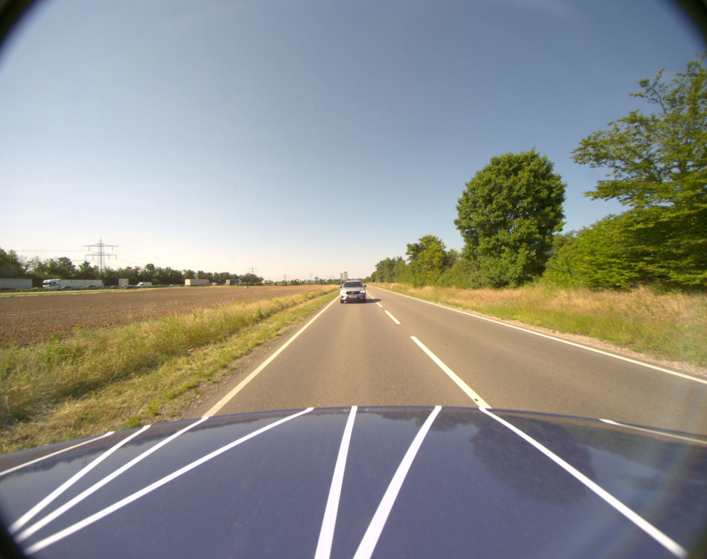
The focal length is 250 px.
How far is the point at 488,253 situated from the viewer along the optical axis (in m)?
15.6

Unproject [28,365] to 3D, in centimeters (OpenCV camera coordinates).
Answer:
(-569, 145, 433)

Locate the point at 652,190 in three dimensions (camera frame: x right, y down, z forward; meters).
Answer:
(9.18, -2.82, 7.66)

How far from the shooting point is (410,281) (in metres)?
44.5

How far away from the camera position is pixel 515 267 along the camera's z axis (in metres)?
13.9

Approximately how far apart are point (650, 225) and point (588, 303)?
2.99 m

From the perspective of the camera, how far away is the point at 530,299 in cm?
1214

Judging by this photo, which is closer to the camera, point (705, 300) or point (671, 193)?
point (705, 300)

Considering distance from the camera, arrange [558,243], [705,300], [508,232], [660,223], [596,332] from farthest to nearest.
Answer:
[508,232] → [558,243] → [660,223] → [705,300] → [596,332]

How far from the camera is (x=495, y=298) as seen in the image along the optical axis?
14.6m

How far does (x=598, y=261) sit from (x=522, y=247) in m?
4.38

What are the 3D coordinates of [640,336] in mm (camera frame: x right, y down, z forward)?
(6860, 1306, 5960)

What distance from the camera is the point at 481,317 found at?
1061 centimetres

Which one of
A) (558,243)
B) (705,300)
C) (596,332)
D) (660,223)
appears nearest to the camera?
(596,332)

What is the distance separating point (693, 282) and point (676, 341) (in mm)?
2656

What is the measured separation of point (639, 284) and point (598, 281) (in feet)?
4.23

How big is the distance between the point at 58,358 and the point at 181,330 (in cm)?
244

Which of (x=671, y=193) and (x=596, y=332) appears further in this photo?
(x=671, y=193)

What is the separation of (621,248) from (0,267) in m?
141

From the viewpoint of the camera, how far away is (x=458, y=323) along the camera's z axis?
9150 millimetres

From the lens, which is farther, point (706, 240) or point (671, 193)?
point (671, 193)

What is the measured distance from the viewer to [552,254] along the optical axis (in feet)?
44.6

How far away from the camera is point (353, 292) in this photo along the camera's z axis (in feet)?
56.7
